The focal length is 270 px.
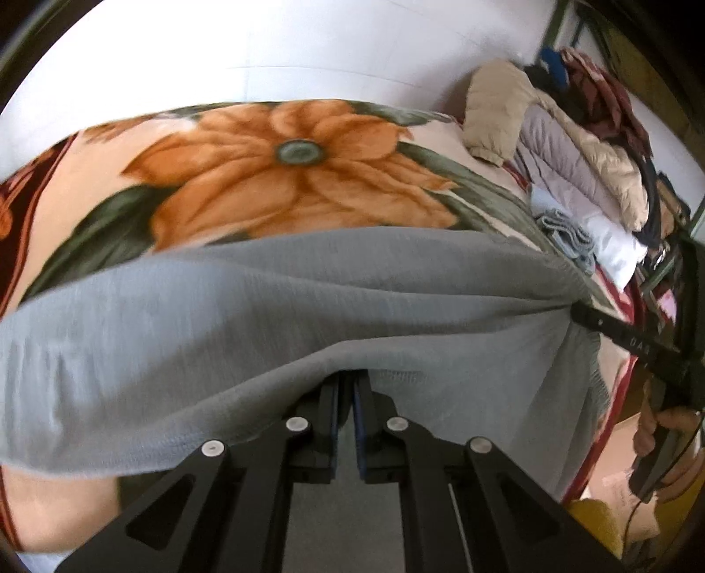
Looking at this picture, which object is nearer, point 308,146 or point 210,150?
point 210,150

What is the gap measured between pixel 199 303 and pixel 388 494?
166mm

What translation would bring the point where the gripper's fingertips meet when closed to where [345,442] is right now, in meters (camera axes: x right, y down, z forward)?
(0.002, 0.035, -0.010)

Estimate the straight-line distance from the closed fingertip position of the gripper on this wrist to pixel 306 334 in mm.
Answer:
44

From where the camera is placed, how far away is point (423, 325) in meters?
0.179

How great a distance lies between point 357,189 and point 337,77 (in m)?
0.483

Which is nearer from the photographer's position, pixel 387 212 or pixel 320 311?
pixel 320 311

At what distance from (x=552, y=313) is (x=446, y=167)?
342 millimetres

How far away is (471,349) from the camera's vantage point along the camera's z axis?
0.518ft

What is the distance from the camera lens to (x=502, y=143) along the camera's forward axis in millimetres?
439

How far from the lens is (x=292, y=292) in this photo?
18.0 cm

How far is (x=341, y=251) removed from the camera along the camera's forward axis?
0.711 ft

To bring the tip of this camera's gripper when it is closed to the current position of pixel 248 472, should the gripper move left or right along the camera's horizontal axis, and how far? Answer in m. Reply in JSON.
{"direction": "left", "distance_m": 0.024}

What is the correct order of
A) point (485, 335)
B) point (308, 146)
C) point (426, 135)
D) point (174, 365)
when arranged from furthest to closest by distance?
1. point (426, 135)
2. point (308, 146)
3. point (485, 335)
4. point (174, 365)

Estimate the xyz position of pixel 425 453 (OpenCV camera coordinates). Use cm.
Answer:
(2.3, 4.1, 6.2)

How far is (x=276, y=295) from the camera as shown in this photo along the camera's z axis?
177 mm

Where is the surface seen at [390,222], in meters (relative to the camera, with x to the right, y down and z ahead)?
(0.050, -0.082, 0.267)

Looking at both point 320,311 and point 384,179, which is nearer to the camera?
point 320,311

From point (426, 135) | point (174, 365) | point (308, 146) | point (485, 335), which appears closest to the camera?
point (174, 365)

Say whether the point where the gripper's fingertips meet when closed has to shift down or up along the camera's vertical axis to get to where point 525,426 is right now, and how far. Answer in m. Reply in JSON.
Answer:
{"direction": "down", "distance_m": 0.064}

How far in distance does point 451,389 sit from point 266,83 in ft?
2.286

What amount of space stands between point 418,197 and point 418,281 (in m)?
0.165

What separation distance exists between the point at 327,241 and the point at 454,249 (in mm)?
114

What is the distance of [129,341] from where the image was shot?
141mm

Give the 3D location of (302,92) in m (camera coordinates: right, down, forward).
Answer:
(-0.099, -0.526, 0.525)

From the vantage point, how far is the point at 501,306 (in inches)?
7.43

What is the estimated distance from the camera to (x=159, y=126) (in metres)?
0.305
